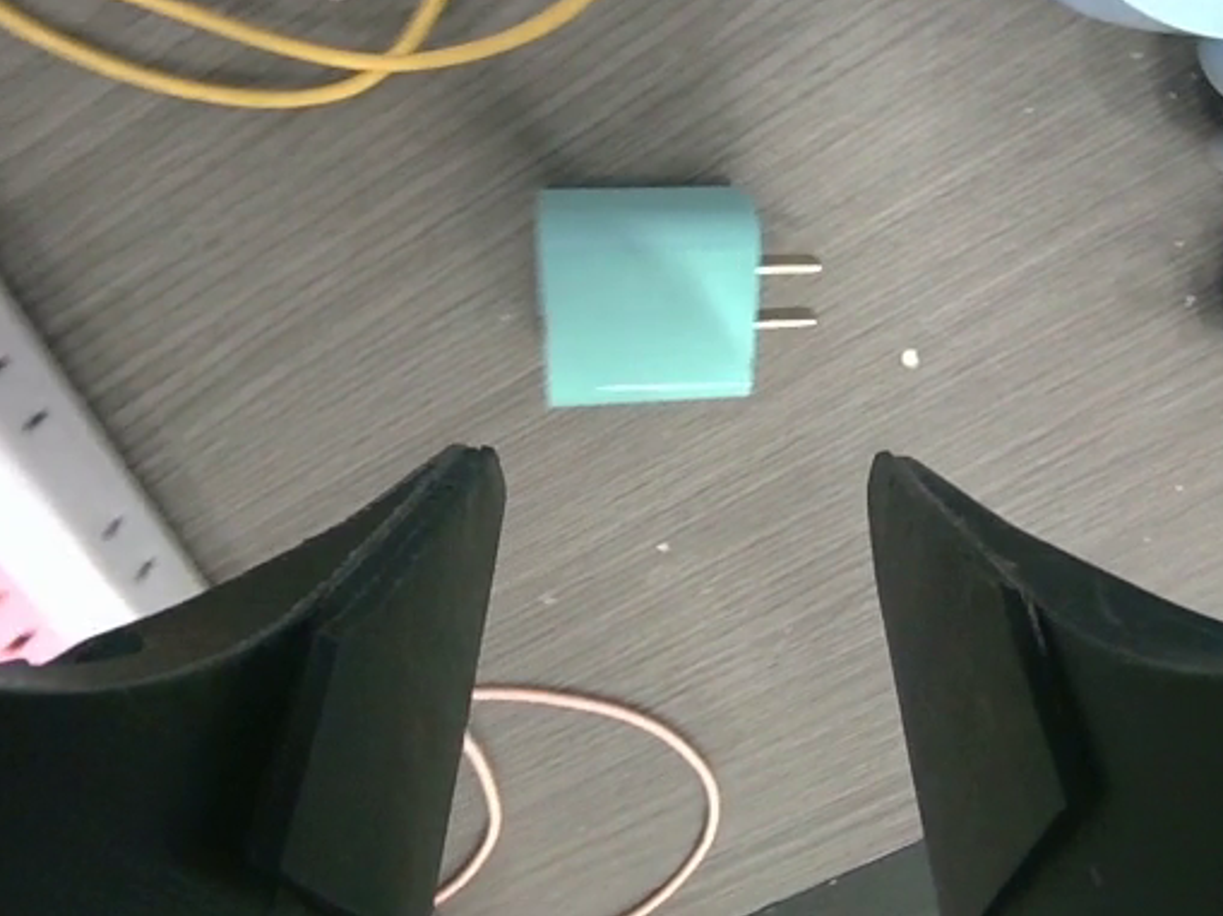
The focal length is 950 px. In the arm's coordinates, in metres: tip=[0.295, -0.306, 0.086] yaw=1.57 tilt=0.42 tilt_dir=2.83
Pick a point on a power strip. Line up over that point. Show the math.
Power strip: at (54, 551)
Where the gripper would land: (656, 350)
Error right in the image ≈ -0.120 m
Error up in the image ≈ -0.034 m
Image right, in the arm's axes = (cos(yaw), sin(yaw)) = (cos(1.57), sin(1.57)) = (0.001, 1.000)
Image up, in the arm's axes = (-sin(yaw), cos(yaw)) = (-1.000, 0.001)
Move = error right · image right + error up · image up = -0.120 · (0.001, 1.000) + (-0.034) · (-1.000, 0.001) = (0.034, -0.120) m
New position = tip + move = (0.295, -0.306) + (0.034, -0.120) = (0.329, -0.426) m
Distance to move = √(0.034² + (-0.120)²) = 0.125 m
Already lined up (within 0.02 m)? 0.125 ≥ 0.02, so no
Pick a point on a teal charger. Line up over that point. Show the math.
Teal charger: at (649, 275)
Where the gripper would land: (656, 350)
Error right in the image ≈ -0.001 m
Error up in the image ≈ 0.017 m
Image right, in the arm's axes = (cos(yaw), sin(yaw)) = (cos(1.57), sin(1.57)) = (0.001, 1.000)
Image up, in the arm's axes = (-sin(yaw), cos(yaw)) = (-1.000, 0.001)
Move = error right · image right + error up · image up = -0.001 · (0.001, 1.000) + 0.017 · (-1.000, 0.001) = (-0.017, -0.001) m
New position = tip + move = (0.295, -0.306) + (-0.017, -0.001) = (0.278, -0.307) m
Distance to move = √((-0.017)² + (-0.001)²) = 0.017 m
Already lined up (within 0.02 m)? 0.017 < 0.02, so yes
